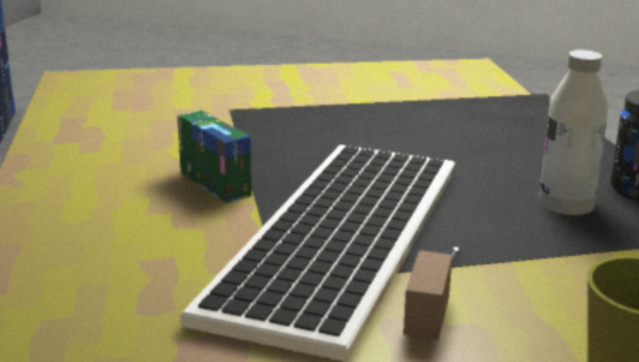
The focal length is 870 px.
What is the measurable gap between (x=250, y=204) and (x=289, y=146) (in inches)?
6.01

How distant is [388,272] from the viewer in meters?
0.70

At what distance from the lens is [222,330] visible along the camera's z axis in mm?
643

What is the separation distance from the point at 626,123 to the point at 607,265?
31.5cm

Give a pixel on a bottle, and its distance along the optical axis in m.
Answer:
(574, 137), 0.801 m

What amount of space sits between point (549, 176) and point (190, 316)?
0.38m

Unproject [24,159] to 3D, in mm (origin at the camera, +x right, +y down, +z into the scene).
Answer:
(-314, -24, 949)

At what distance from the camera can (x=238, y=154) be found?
0.84m

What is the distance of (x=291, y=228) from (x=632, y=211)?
0.34 meters

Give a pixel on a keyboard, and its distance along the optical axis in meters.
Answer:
[324, 255], 0.723 meters

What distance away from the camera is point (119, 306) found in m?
0.69

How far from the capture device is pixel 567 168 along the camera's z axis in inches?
32.09

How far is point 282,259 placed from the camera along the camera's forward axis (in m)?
0.72

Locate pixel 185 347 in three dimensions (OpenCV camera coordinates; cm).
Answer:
(-9.5, 11.9, 63.6)

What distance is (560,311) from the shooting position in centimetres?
67.8

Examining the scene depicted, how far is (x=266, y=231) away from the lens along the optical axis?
761 mm
